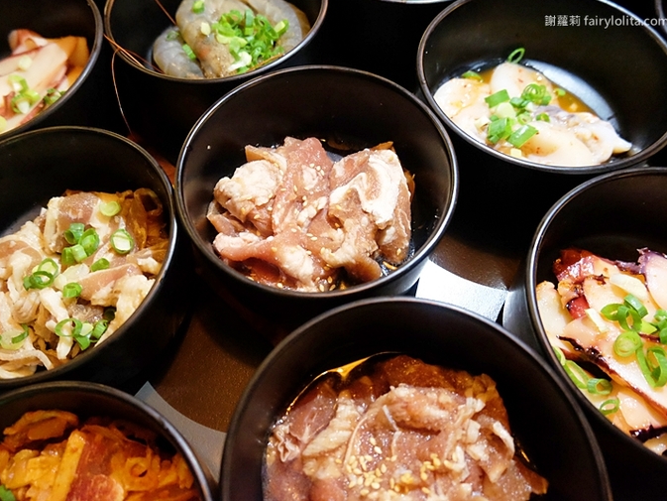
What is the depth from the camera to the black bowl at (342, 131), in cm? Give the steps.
Opposite edges: (174, 190), (457, 190)
Actual size parallel to the image plane ≈ 14.5 cm
Size in pixels = 457 − 174 = 283 px
Focal length ≈ 540 px
Depth = focal length × actual size / size in pixels = 540 × 14.5 / 283 = 27.7 cm
